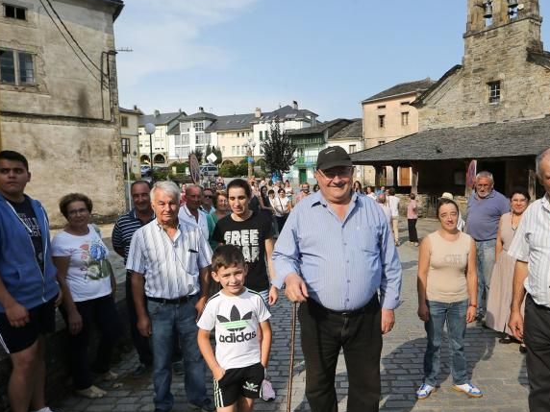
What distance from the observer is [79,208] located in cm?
455

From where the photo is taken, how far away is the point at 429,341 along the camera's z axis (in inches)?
166

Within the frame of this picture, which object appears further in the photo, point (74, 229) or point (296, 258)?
point (74, 229)

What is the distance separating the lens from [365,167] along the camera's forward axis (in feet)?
144

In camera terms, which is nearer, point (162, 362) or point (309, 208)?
point (309, 208)

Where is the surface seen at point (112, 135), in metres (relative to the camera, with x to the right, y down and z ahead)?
(-6.58, -2.85, 20.16)

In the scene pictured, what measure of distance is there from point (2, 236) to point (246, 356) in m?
1.95

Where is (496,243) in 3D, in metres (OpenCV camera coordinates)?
(2.81, 0.47, 5.60)

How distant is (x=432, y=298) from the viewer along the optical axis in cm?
419

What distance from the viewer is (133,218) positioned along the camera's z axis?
5378 mm

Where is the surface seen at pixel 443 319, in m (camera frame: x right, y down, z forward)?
(1.63, 1.09, 4.28)

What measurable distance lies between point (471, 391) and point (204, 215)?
11.5ft

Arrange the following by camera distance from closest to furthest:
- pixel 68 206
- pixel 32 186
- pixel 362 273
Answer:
pixel 362 273 → pixel 68 206 → pixel 32 186

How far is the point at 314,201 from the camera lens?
3.24m

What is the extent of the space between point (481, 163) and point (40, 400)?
2112 centimetres

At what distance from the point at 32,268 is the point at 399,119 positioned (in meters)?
40.8

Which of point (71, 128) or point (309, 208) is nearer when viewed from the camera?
point (309, 208)

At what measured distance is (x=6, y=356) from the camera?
3721 mm

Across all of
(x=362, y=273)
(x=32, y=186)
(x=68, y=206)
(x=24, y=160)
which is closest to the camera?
(x=362, y=273)

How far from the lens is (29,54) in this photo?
18.4 m

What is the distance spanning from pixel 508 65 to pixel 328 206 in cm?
2014

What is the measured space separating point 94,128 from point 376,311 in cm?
1868

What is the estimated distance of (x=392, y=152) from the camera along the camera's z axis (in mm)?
22110
